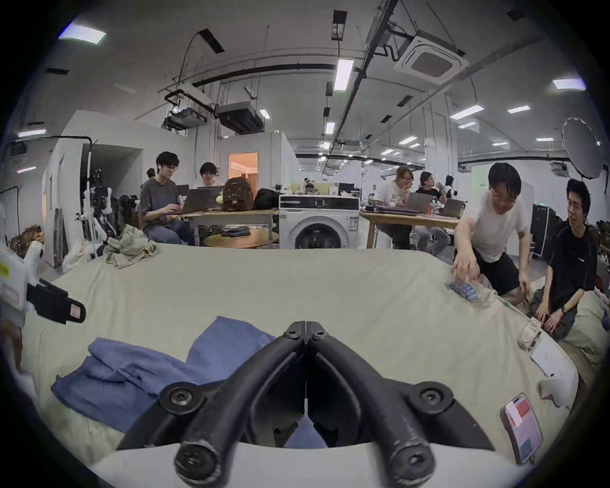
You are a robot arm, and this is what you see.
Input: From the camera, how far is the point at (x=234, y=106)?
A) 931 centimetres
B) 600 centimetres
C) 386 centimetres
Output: C)
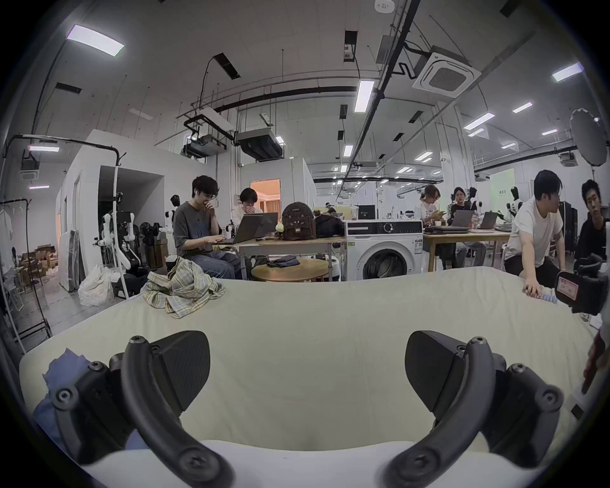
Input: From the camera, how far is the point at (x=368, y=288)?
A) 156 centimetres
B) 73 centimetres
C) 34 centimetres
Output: B)
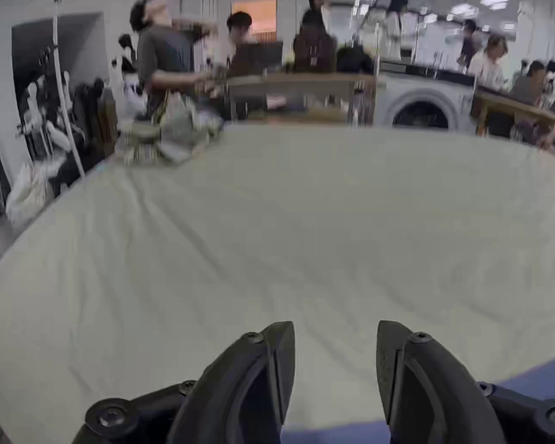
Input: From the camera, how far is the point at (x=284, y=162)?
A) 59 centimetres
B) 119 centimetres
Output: A)
